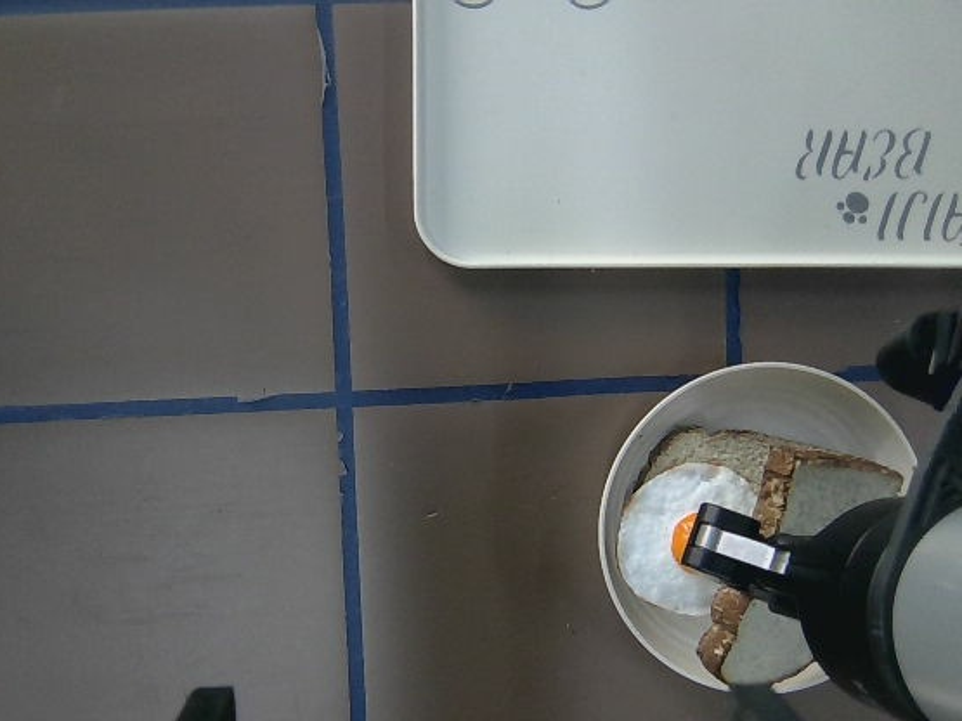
Sideways adjustment for the tray at (x=633, y=139), in meters? Positive means right.
Answer:
+0.121
From the gripper's perspective, how far above or below its aim is the tray at (x=633, y=139), in meters? Use signs: + is up.
Answer:
+0.191
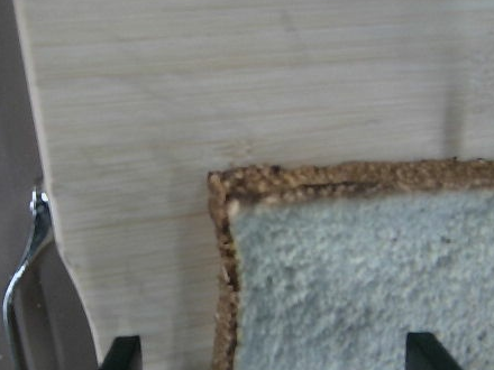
Sideways adjustment for the bread at (x=376, y=312), in meters? Use signs: + is right.
Answer:
+0.031
From the gripper's perspective, how far above or below its aim is the bread at (x=376, y=312), in meters? Use signs: + is up.
Answer:
+0.016
